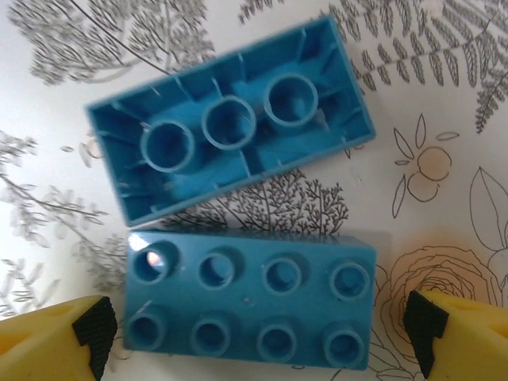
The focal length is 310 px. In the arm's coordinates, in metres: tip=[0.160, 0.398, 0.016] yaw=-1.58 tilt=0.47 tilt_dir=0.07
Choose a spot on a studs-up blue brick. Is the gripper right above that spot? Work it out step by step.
Studs-up blue brick: at (250, 297)
Where the gripper would land: (260, 308)
Gap right in the image ≈ -0.003 m
Gap up in the image ≈ 0.008 m
Image right, in the arm's axes = (cos(yaw), sin(yaw)) = (cos(-1.58), sin(-1.58)) = (-0.009, -1.000)
Image up, in the arm's axes = (-sin(yaw), cos(yaw)) = (1.000, -0.009)
Move = gap right × image right + gap up × image up = -0.003 × (-0.009, -1.000) + 0.008 × (1.000, -0.009) = (0.008, 0.003) m
Target = tip + move = (0.160, 0.398) + (0.008, 0.003) = (0.168, 0.401) m
Length of the move = √(0.008² + 0.003²) = 0.009 m
Lined up (within 0.02 m)? 0.009 < 0.02, so yes
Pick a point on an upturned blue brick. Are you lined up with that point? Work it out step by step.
Upturned blue brick: at (229, 135)
Where the gripper would land: (260, 308)
Gap right in the image ≈ -0.008 m
Gap up in the image ≈ 0.052 m
Image right, in the arm's axes = (cos(yaw), sin(yaw)) = (cos(-1.58), sin(-1.58)) = (-0.009, -1.000)
Image up, in the arm's axes = (-sin(yaw), cos(yaw)) = (1.000, -0.009)
Move = gap right × image right + gap up × image up = -0.008 × (-0.009, -1.000) + 0.052 × (1.000, -0.009) = (0.052, 0.008) m
Target = tip + move = (0.160, 0.398) + (0.052, 0.008) = (0.212, 0.406) m
Length of the move = √(0.052² + 0.008²) = 0.053 m
Lined up (within 0.02 m)? 0.053 ≥ 0.02, so no
